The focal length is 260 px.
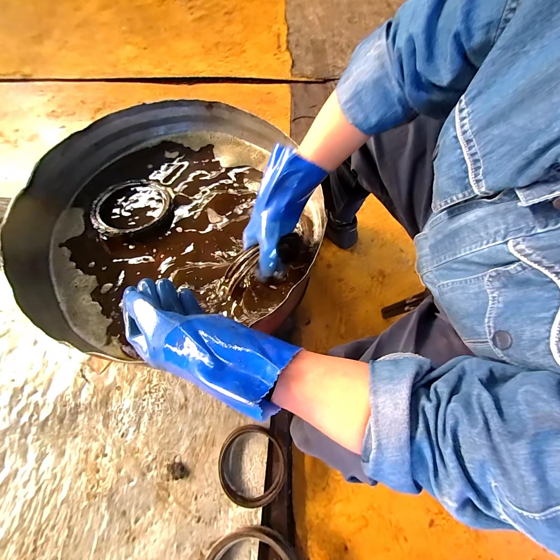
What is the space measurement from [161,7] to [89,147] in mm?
966

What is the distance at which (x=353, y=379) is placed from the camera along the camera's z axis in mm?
241

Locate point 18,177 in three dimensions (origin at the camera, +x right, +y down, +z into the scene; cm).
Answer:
(-101.1, -39.5, 98.9)

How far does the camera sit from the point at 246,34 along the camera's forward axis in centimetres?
102.6

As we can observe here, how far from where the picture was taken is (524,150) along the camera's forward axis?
0.599 feet

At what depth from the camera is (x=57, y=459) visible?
0.687 m

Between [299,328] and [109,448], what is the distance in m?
0.598

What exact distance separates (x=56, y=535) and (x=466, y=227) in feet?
3.560

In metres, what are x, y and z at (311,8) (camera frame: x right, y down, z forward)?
(0.133, -1.143, 1.077)

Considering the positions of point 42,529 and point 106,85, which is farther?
point 106,85

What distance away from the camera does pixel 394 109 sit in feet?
1.070

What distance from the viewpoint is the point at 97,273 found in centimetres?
51.7

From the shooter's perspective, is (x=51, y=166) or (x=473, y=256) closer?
(x=473, y=256)

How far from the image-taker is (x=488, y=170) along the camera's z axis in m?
0.220

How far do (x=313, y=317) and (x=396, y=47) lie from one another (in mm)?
605

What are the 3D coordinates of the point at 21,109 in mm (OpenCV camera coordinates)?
(-1042, -689, 1033)

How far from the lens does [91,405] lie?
0.702 m

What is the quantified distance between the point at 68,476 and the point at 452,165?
3.440 feet

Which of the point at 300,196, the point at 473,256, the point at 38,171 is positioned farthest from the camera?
the point at 38,171

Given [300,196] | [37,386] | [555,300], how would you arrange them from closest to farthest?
[555,300]
[300,196]
[37,386]

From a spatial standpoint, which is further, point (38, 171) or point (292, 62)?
point (292, 62)

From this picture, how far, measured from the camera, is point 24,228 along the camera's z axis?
48.2cm

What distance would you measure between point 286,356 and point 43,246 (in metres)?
0.563
